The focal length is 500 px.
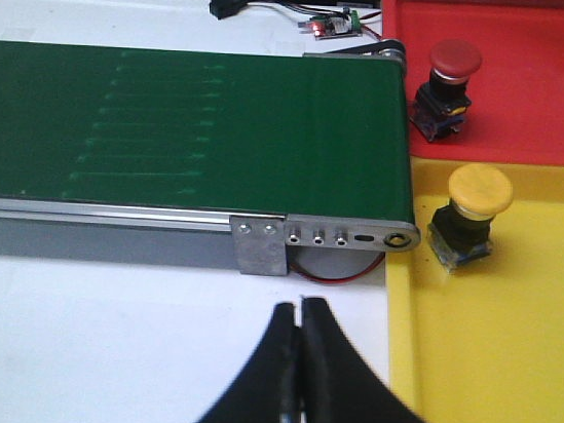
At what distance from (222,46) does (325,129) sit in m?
0.22

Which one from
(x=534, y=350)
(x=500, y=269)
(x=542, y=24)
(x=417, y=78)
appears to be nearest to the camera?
(x=534, y=350)

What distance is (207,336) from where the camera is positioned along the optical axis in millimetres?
335

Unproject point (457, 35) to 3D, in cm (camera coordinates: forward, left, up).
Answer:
(50.1, -17.6, 17.6)

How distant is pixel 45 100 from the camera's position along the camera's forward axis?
0.36m

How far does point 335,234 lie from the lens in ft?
1.00

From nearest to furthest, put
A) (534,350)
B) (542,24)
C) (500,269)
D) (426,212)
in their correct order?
(534,350), (500,269), (426,212), (542,24)

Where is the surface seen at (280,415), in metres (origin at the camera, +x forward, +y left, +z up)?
(0.072, 0.000, -0.029)

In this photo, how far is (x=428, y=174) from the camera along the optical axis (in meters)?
0.38

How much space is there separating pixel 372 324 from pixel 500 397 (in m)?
0.09

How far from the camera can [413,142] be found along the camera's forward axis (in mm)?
423

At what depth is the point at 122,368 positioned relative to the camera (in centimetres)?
32.5

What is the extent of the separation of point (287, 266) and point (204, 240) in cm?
6.7

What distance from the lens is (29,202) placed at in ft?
1.03

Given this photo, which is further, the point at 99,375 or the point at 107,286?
the point at 107,286

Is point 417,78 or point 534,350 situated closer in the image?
point 534,350

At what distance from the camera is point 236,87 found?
0.37 metres

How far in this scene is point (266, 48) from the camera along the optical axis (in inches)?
20.05

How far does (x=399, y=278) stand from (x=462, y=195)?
66 mm

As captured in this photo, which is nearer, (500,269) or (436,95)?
(500,269)

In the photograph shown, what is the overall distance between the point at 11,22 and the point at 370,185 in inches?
17.62

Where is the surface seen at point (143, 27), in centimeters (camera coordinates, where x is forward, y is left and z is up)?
(53.1, 14.4, 19.2)

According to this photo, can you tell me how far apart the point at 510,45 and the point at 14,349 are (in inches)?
19.39
